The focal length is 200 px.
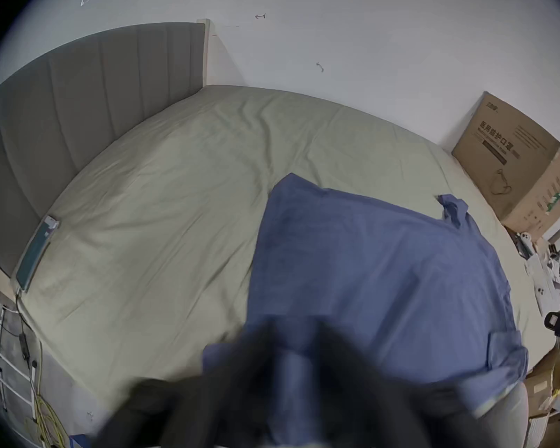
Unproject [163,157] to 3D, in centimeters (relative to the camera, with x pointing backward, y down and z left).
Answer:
(-37.9, -14.9, 26.0)

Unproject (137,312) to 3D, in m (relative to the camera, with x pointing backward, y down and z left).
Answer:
(-0.181, 0.101, 0.171)

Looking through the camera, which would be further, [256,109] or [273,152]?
[256,109]

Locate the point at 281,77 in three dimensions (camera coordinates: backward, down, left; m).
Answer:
(-0.821, -0.731, 0.008)

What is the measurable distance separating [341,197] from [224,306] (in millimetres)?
261

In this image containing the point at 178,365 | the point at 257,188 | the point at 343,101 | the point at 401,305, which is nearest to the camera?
the point at 178,365

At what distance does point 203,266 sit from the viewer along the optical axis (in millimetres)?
235

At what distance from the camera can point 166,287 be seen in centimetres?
20.9

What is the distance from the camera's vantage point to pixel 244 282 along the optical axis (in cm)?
22.9

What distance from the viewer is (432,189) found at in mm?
461

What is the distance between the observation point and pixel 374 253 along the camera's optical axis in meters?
0.273

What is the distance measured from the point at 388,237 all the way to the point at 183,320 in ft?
1.049

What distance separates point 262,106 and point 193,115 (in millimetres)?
243

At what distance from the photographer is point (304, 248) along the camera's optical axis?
26.4 cm

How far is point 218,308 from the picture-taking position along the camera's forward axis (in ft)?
0.668

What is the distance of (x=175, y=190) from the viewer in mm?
317

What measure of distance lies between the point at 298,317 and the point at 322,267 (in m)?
0.075

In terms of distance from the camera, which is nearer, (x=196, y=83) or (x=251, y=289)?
(x=251, y=289)

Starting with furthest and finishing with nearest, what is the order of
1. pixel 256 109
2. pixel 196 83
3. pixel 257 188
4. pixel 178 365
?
pixel 196 83 → pixel 256 109 → pixel 257 188 → pixel 178 365

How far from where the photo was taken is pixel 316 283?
233mm

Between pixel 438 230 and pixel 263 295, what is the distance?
1.252ft

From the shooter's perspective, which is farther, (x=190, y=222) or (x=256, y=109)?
(x=256, y=109)

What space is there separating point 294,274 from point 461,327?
29.6 centimetres
